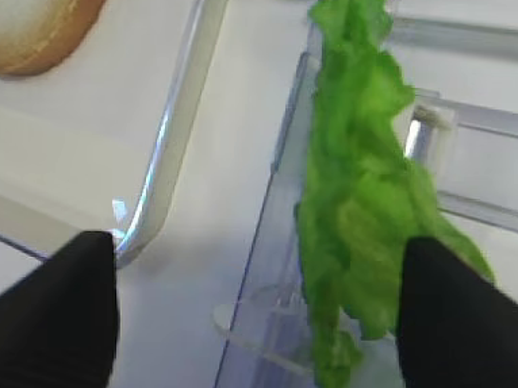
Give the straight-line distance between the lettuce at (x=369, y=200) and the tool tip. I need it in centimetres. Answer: around 3.1 cm
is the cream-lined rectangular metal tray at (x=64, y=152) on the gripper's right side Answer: nope
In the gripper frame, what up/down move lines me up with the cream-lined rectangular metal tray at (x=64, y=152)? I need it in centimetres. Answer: 4.8 cm down
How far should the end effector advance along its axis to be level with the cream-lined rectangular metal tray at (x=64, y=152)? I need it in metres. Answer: around 0.165 m
